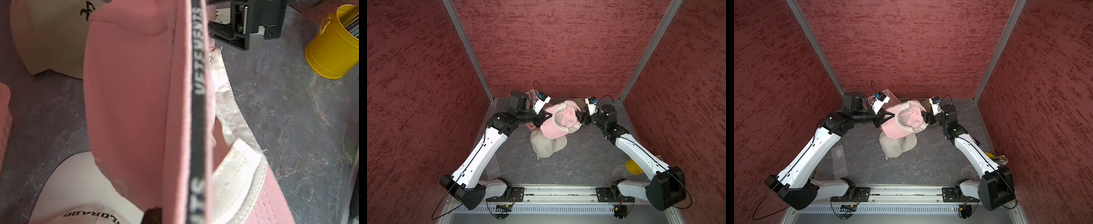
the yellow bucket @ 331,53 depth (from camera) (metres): 0.579
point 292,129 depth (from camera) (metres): 0.558
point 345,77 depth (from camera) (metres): 0.639
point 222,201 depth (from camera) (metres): 0.180
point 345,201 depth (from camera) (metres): 0.525
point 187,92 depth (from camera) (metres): 0.074
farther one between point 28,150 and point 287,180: point 287,180
